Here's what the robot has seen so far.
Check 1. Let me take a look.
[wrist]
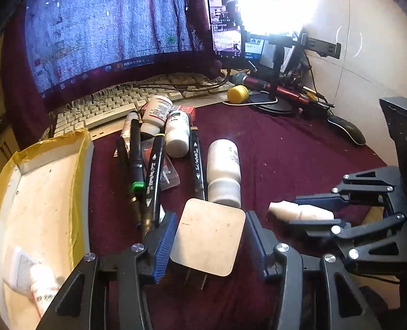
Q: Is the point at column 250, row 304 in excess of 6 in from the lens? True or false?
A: False.
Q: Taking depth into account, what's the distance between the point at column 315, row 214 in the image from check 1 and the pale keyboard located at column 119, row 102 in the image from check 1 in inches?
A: 14.4 in.
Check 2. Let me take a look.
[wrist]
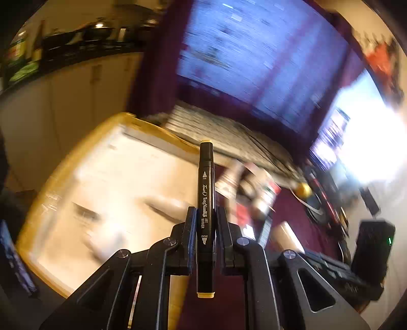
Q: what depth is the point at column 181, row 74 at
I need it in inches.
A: 12.9 in.
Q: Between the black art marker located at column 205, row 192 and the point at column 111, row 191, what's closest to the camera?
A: The black art marker located at column 205, row 192.
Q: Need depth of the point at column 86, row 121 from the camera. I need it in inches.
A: 29.8 in.
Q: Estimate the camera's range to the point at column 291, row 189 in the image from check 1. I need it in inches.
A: 7.1 in.
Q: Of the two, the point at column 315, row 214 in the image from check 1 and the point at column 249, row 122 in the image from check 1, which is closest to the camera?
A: The point at column 315, row 214 in the image from check 1.
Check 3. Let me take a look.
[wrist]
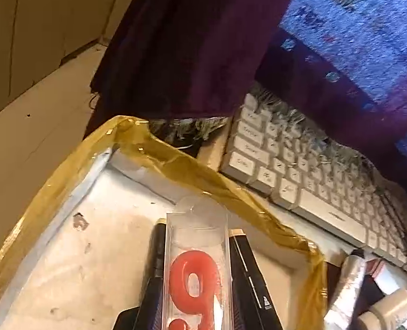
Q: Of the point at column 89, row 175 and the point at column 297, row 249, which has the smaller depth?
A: The point at column 89, row 175.
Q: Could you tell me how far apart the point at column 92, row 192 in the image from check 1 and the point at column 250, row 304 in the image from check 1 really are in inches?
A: 8.2 in.
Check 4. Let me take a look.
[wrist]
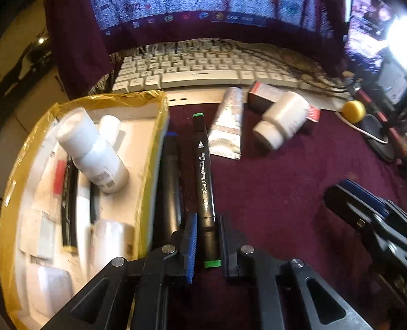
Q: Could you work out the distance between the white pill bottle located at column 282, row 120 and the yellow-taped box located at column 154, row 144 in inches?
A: 4.6 in.
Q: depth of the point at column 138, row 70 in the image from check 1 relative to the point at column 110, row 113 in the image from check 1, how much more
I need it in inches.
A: 1.7 in.
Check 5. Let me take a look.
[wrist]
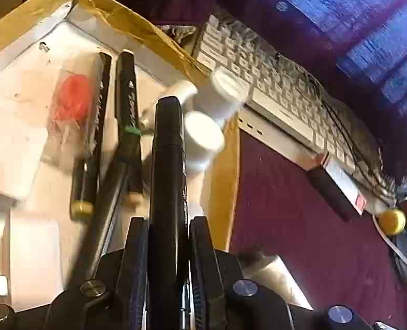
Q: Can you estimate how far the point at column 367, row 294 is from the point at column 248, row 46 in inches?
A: 13.3 in.
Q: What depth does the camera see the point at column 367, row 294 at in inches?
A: 12.9 in.
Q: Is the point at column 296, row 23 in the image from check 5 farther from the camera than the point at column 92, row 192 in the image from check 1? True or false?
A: True.
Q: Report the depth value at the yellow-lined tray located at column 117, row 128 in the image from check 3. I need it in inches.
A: 6.7 in.
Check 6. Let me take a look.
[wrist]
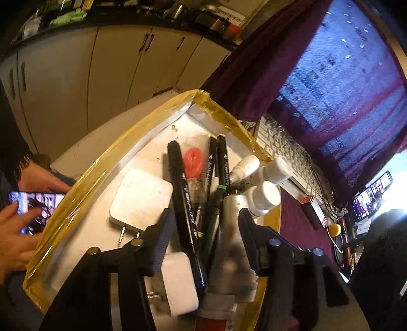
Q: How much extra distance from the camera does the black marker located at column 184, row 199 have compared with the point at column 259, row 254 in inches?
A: 2.5 in.
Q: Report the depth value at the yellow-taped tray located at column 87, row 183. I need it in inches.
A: 3.3 in.
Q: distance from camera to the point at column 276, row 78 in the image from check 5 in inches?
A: 15.2 in.
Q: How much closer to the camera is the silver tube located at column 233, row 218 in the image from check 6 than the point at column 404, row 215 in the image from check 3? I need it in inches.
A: 8.1 in.
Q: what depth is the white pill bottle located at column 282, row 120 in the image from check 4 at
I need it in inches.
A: 5.5 in.
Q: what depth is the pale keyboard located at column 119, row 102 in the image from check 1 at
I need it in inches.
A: 11.7 in.
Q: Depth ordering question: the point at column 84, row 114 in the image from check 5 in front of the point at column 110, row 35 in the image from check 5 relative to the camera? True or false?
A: True.
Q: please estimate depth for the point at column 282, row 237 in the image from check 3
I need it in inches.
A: 8.1 in.
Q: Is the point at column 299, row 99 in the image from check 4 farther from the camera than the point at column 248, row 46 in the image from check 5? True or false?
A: False.
